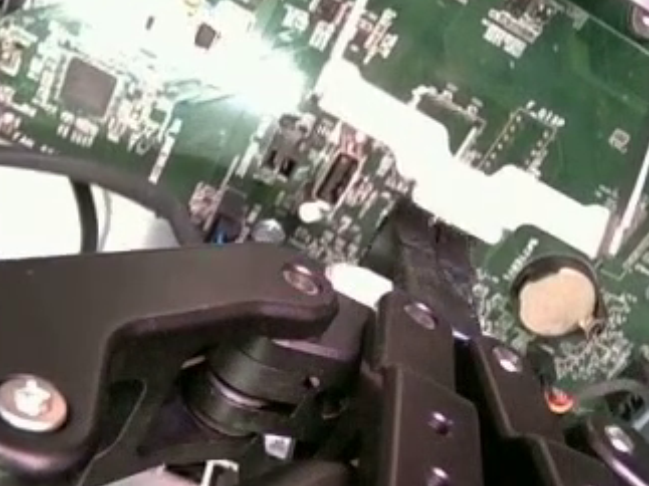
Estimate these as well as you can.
Input: Guess how far the coin cell battery seen at (551, 294) is from the lens. Round it. Use a full sentence.
Output: The coin cell battery seen at (551, 294) lies at roughly 20 centimetres from the camera.
Input: camera to the surface at (344, 336) longer than camera to the green motherboard seen at (517, 31)?
Output: nope
Input: How distant is the coin cell battery seen at (551, 294) from the green motherboard seen at (517, 31)? Round it. Use a full sentence.
Output: distance from the green motherboard seen at (517, 31) to the coin cell battery seen at (551, 294) is roughly 6 centimetres
Input: What depth does the camera see the surface at (615, 292) at? Round it. Use a full sentence.
Output: Relative to the camera, the surface at (615, 292) sits at a depth of 20 centimetres.
Input: Distance of the surface at (621, 266) from the lens? Round it. Use a full sentence.
Output: The camera is separated from the surface at (621, 266) by 20 centimetres.
Input: How far away from the viewer does the surface at (633, 47) sit? Round it. Use a full sentence.
Output: The camera sees the surface at (633, 47) at a depth of 17 centimetres.
Input: From where this photo was taken, how far away is the surface at (127, 67)? Round it. Use a full sentence.
Output: In camera coordinates, the surface at (127, 67) has a depth of 18 centimetres.
